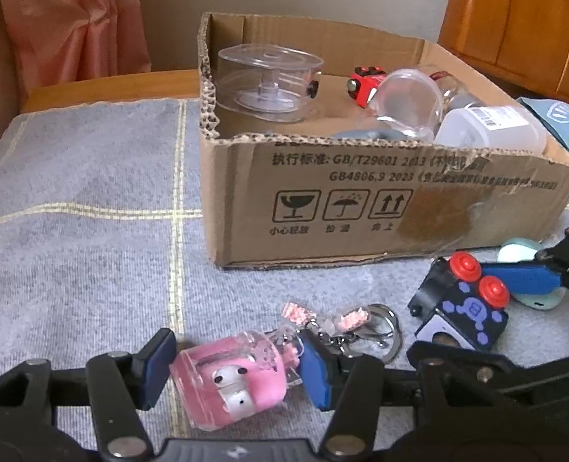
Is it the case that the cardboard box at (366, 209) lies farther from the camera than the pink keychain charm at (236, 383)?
Yep
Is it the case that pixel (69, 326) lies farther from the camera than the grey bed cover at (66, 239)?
Nope
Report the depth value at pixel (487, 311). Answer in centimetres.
Roughly 16cm from the viewpoint.
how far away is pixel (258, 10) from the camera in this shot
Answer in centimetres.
I'd say 76cm.
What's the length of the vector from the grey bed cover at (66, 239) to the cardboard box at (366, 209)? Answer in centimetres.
About 16cm apart.
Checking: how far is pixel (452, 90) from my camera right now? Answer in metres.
It's 0.28m away.
